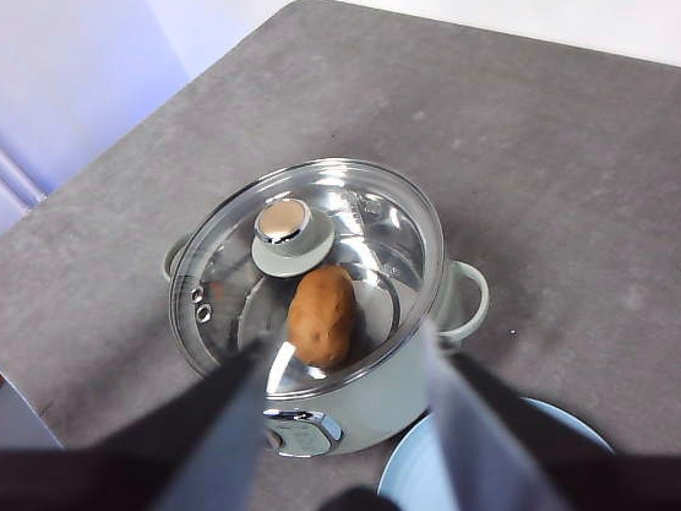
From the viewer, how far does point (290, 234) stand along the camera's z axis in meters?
0.417

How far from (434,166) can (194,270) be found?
33.4 cm

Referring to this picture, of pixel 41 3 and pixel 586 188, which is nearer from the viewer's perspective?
pixel 586 188

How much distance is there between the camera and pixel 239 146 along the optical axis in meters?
0.816

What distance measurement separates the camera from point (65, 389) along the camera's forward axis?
0.628 m

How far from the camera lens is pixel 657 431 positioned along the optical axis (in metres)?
0.445

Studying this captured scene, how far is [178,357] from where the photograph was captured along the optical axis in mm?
615

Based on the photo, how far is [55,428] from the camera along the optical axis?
0.600 m

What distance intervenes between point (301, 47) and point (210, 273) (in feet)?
1.871

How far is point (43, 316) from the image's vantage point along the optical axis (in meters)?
0.705

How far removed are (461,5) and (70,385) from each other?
751 mm

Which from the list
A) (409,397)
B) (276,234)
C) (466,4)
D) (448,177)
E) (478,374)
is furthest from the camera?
(466,4)

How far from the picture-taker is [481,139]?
69.3 cm

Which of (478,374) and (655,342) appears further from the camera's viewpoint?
(655,342)

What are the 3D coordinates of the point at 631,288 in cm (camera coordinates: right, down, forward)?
(27.6, 3.1, 52.2)

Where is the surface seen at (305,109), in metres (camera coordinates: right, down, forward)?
(-0.053, -0.221, 0.831)

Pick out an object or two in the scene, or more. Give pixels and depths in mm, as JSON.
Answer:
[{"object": "steamer", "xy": [393, 387], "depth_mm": 425}, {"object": "brown-orange potato", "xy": [321, 316], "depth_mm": 467}]

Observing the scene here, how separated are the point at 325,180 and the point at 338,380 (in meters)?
0.207
